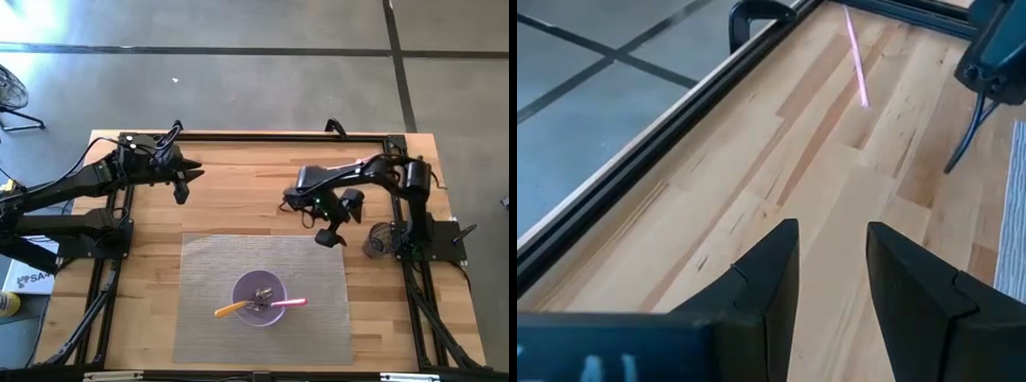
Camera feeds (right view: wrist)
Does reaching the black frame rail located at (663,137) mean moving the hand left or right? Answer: left
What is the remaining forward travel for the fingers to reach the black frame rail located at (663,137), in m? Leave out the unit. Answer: 0.287
